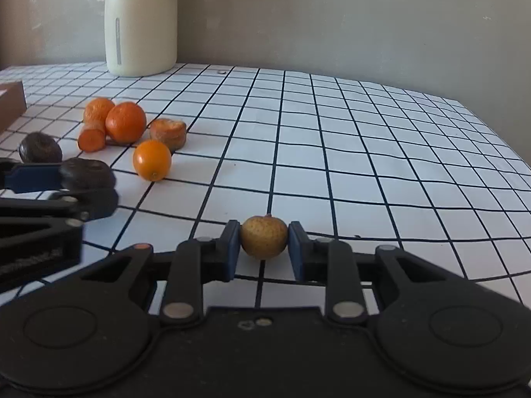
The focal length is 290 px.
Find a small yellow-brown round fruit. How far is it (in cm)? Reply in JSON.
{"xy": [264, 236], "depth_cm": 13.3}
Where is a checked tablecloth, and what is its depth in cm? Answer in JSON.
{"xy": [387, 147], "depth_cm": 30.6}
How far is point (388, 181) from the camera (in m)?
0.250
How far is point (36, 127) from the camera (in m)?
0.281
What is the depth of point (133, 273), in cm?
7.1
